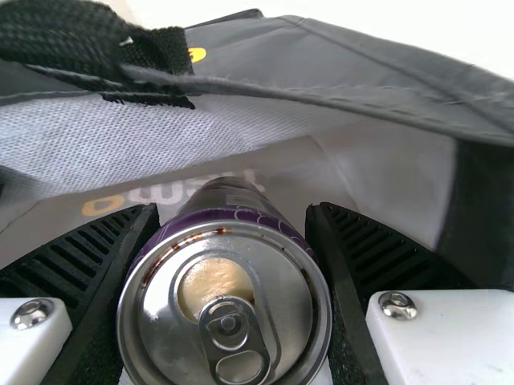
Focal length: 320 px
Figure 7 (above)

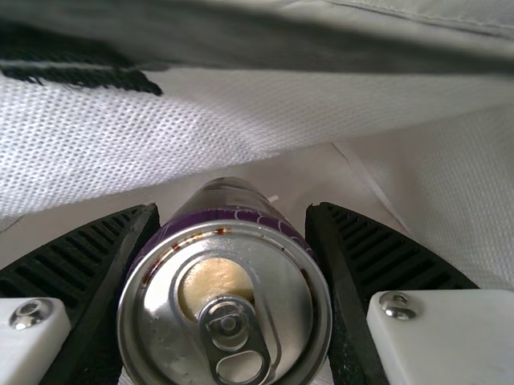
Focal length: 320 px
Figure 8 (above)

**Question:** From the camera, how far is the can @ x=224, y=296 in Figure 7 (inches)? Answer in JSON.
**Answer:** {"result_in": 3.0}

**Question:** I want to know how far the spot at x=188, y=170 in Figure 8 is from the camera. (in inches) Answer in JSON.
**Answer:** {"result_in": 3.2}

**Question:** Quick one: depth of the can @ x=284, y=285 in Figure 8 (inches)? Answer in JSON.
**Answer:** {"result_in": 3.2}

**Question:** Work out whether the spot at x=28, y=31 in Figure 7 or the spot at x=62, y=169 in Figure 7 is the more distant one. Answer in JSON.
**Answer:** {"result": "spot at x=62, y=169 in Figure 7"}

